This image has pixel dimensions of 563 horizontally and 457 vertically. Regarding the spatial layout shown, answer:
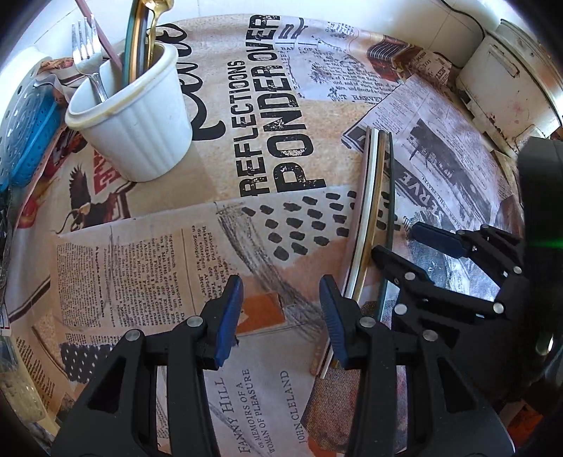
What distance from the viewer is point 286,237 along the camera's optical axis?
16.1 cm

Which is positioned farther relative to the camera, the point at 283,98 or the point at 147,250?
the point at 283,98

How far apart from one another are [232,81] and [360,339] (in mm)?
270

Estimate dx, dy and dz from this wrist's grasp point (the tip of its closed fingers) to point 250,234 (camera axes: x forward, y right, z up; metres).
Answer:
(0.028, -0.023, 0.029)

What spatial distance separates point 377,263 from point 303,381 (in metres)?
0.106

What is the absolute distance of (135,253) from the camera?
14.3 cm

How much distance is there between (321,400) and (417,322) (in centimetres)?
10.2

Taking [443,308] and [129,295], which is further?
[129,295]

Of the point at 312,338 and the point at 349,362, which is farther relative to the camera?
the point at 312,338

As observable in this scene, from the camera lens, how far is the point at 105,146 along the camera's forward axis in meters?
0.103

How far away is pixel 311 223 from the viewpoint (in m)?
0.166

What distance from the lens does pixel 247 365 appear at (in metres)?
0.129

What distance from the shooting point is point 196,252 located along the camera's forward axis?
15.0cm

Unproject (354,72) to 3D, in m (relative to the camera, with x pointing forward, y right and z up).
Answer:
(0.245, 0.107, 0.227)

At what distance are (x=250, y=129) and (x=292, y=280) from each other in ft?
0.459

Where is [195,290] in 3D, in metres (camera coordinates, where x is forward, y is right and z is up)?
(0.142, -0.062, -0.045)

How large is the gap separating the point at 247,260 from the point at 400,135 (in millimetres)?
220

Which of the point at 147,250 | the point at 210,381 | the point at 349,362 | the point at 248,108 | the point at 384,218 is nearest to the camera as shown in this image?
the point at 349,362

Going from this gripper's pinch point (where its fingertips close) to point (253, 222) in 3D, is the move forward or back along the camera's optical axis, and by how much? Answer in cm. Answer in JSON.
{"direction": "forward", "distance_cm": 3.1}

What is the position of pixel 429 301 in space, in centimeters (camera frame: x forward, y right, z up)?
(9.4, 8.2, -4.2)

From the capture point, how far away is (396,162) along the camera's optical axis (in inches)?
7.72

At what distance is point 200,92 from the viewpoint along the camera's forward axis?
7.90 inches

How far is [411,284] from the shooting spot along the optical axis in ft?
0.349

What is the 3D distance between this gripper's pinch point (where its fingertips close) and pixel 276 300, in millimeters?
23

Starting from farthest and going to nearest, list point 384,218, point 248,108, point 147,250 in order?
point 248,108 > point 384,218 > point 147,250

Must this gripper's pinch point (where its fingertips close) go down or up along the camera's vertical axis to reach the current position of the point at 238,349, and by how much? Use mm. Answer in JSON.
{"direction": "down", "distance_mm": 52}

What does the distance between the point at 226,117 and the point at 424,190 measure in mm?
216
